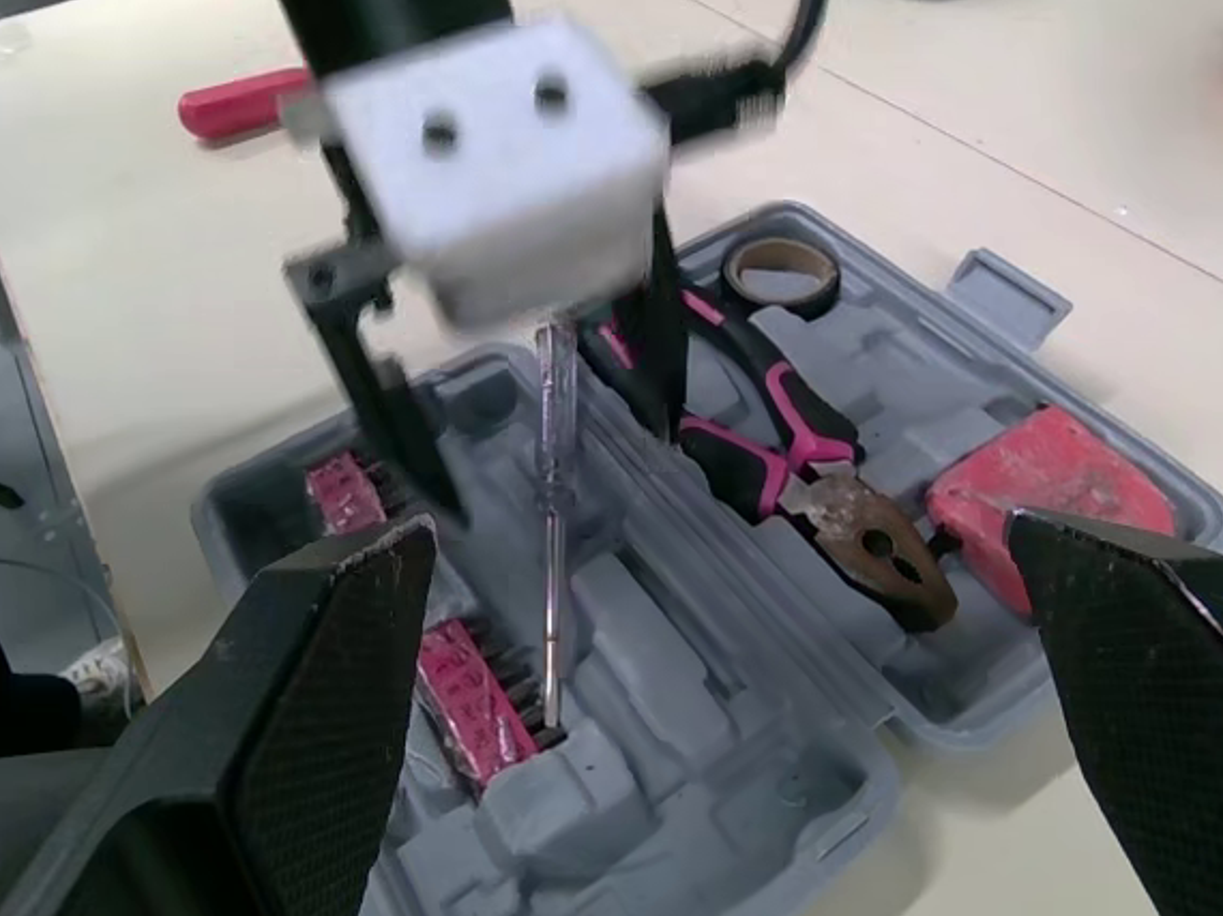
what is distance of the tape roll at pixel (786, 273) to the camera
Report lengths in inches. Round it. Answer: Close to 13 inches.
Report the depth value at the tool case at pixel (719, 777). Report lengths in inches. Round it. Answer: It's about 8 inches away.
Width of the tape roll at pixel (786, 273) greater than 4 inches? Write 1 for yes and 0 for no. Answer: 0
